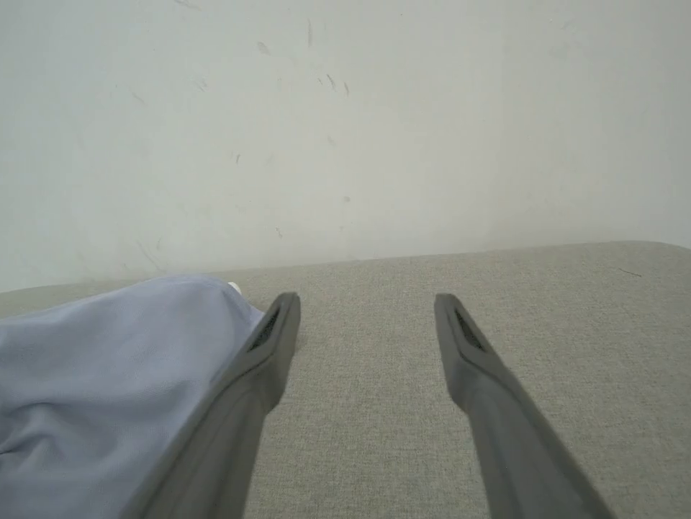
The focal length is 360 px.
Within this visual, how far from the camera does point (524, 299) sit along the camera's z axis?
1.091 feet

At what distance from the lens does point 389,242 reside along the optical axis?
58.3 cm

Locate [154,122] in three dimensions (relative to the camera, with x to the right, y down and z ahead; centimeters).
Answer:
(-28.0, -20.0, 53.5)

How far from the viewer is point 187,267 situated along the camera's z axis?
674mm

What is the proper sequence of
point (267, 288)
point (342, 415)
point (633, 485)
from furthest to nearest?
point (267, 288), point (342, 415), point (633, 485)

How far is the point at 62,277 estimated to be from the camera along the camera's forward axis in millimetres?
743

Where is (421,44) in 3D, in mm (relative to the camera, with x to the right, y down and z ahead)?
(93, -263, 426)

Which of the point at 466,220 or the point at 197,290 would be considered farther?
the point at 466,220

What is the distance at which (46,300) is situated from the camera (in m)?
0.515

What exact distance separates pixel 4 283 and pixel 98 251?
286 millimetres

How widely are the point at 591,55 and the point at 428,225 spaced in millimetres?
297

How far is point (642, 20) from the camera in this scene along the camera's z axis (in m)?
0.374

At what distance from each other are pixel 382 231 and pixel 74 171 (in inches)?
20.40

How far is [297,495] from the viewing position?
208 millimetres

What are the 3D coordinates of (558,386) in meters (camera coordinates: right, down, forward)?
(0.150, 0.090, 0.240)

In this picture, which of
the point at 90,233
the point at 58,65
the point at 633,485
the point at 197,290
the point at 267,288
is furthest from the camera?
the point at 90,233

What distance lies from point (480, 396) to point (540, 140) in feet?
1.615

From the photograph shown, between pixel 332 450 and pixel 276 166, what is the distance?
42.1 centimetres

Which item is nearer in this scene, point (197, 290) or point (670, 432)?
point (670, 432)

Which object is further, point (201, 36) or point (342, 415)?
point (201, 36)

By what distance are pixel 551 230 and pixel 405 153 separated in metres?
0.257

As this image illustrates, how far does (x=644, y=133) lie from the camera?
1.434 ft

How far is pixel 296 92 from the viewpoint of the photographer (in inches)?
18.94
